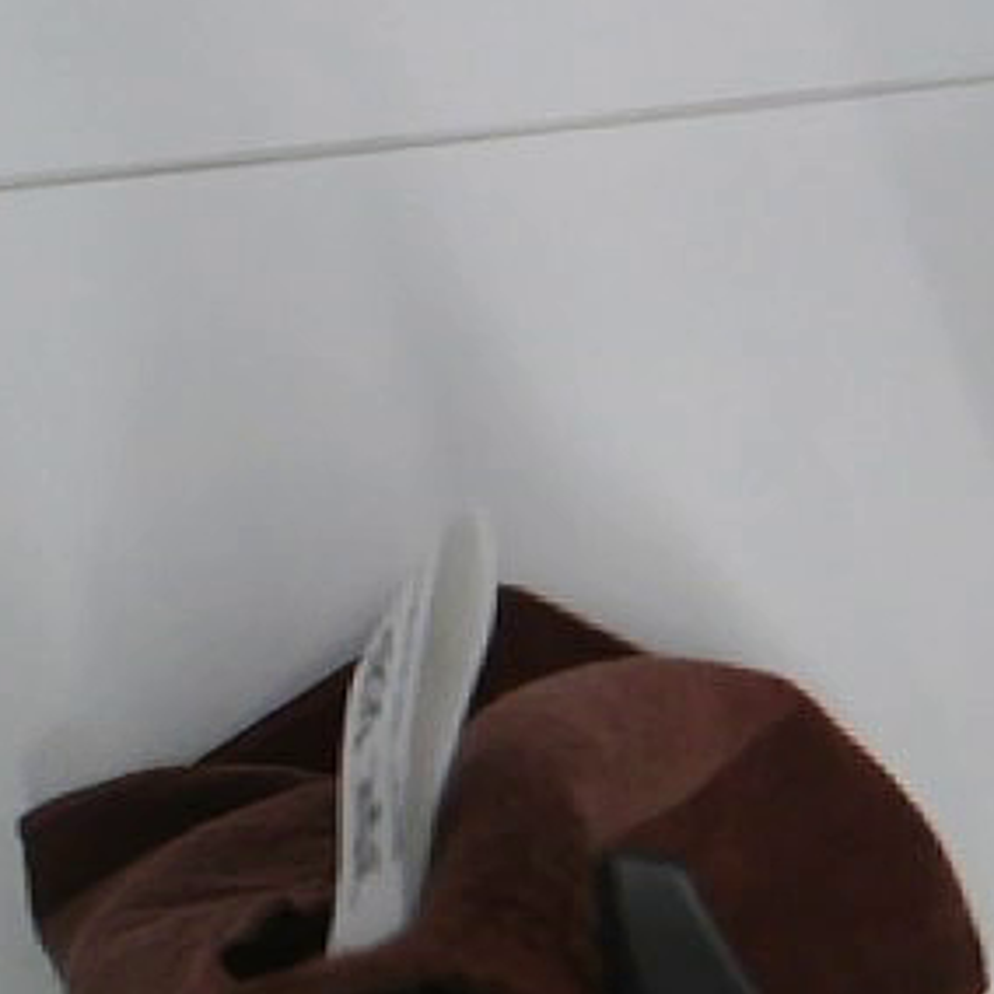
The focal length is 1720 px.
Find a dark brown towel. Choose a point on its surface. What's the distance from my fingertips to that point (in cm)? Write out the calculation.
Where the fingertips would meet: pixel (566, 986), depth ≈ 12.1 cm
Dark brown towel: pixel (180, 880), depth ≈ 37.6 cm
Forward = object depth - fingertip depth = 37.6 - 12.1 = 25.5 cm
Right of the fingertips ≈ -8.4 cm
Down from the fingertips ≈ 4.4 cm
Total distance = √(forward² + right² + down²) = √(25.5² + (-8.4)² + 4.4²) = 27.2 cm
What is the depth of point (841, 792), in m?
0.443
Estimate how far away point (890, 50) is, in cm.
53.2
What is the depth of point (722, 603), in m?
0.458
